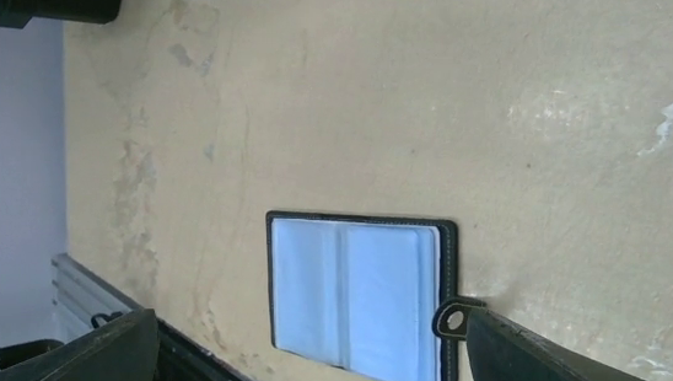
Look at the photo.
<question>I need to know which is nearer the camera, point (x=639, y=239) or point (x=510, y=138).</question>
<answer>Point (x=639, y=239)</answer>
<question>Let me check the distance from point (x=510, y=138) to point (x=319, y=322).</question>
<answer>174 mm</answer>
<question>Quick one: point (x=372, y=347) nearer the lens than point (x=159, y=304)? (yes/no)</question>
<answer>Yes</answer>
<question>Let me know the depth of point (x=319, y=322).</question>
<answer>356 mm</answer>
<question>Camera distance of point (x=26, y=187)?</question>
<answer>677 mm</answer>
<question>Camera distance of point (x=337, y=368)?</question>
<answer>351 mm</answer>
